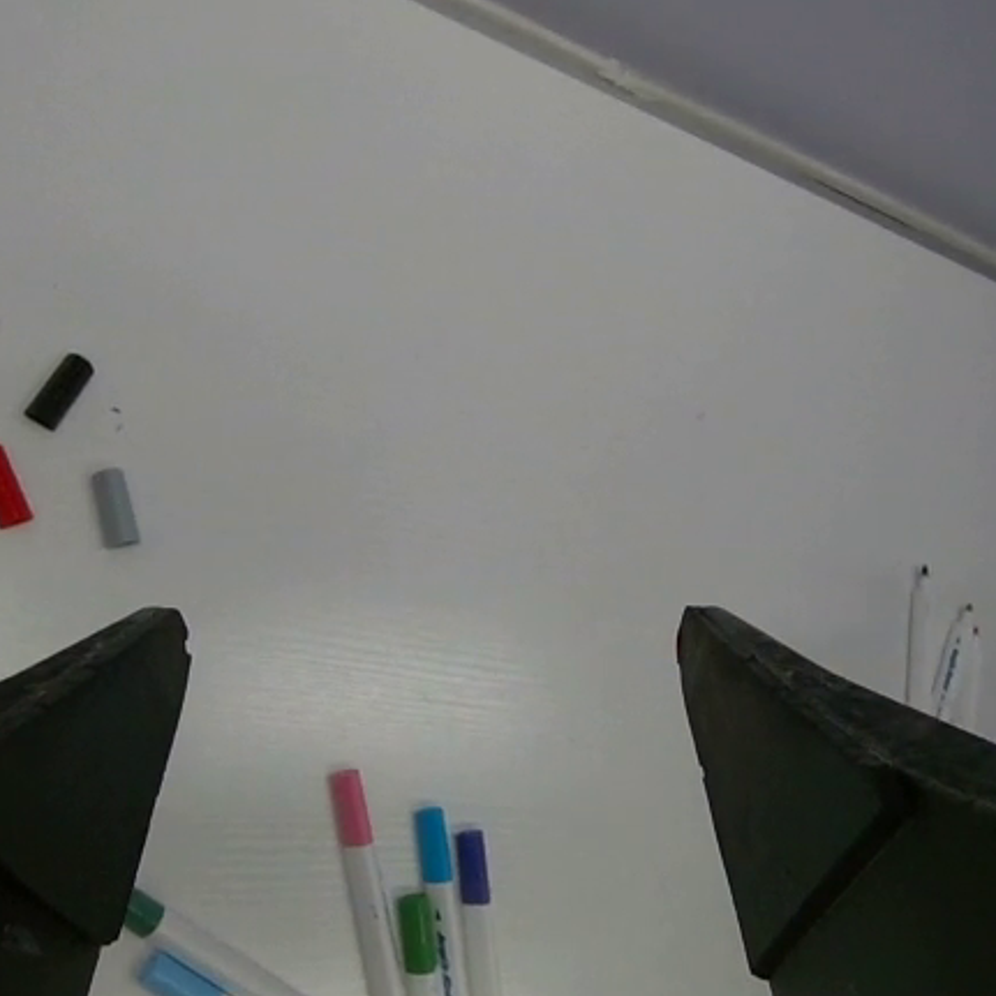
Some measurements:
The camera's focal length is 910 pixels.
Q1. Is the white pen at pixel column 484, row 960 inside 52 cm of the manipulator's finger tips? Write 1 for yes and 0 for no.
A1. 1

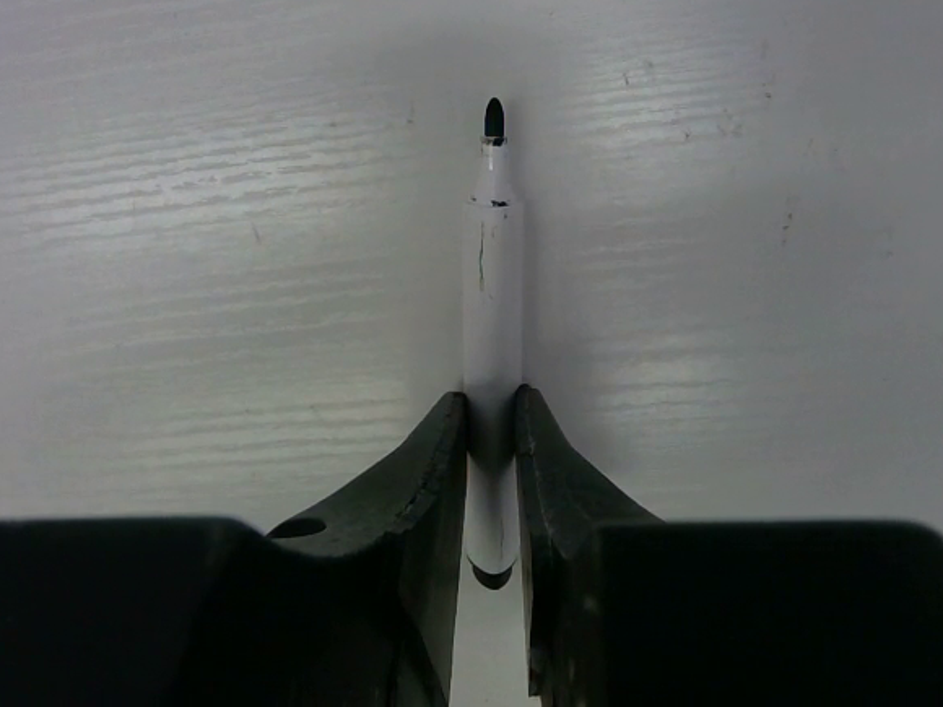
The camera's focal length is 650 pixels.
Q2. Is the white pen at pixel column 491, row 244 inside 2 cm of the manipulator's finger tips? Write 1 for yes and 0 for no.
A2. 0

